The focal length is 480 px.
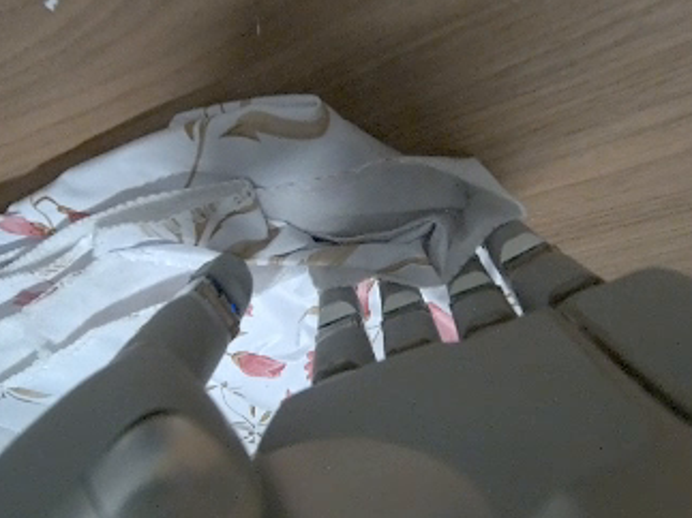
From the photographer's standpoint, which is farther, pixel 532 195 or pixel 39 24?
pixel 532 195

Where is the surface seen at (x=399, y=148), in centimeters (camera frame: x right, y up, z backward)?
(1.6, 3.1, -14.3)

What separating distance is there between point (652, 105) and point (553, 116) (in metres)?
0.03

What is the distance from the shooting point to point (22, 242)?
175 mm

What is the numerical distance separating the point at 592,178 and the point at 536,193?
1.7 cm

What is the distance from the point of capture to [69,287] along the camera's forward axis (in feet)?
0.58

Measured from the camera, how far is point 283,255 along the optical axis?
151 mm

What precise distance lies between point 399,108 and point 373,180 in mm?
21

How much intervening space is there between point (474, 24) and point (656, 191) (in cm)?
8.6

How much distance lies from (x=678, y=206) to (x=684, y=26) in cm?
6.5

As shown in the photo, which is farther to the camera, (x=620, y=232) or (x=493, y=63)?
(x=620, y=232)

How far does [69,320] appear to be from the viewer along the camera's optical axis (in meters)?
0.19

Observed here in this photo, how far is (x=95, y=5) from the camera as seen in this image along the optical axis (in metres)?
0.11

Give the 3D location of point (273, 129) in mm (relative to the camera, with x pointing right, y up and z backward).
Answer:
(-21, 34, -133)

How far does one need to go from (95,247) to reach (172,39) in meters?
0.08

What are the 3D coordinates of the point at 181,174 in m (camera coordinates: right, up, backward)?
(-0.051, 0.024, -0.145)

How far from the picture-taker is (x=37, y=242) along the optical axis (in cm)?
17.2

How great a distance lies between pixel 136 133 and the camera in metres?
0.14

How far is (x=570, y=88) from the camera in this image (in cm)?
12.6

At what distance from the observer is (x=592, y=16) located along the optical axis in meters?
0.11
